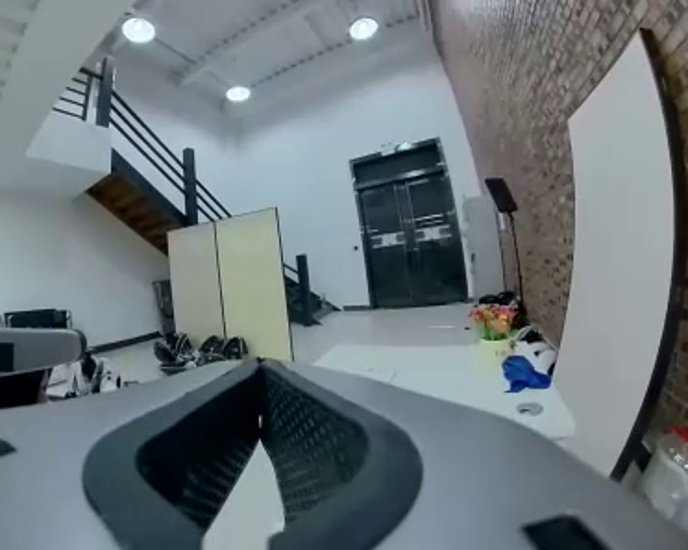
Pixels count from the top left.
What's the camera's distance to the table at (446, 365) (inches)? 39.3in
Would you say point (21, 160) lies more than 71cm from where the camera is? yes
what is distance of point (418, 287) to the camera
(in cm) 592.2cm
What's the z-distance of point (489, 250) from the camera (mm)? 4535mm
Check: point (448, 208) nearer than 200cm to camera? no
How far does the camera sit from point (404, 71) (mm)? 5365mm
